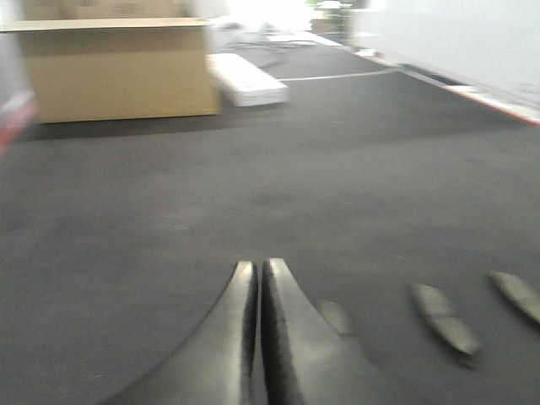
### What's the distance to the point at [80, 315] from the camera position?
48.0 centimetres.

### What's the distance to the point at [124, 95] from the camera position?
107.4 centimetres.

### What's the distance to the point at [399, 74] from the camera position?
153.1 centimetres.

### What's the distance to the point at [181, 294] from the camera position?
51.1 centimetres.

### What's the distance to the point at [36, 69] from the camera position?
101.0 centimetres.

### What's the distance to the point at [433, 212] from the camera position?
67.5 centimetres.

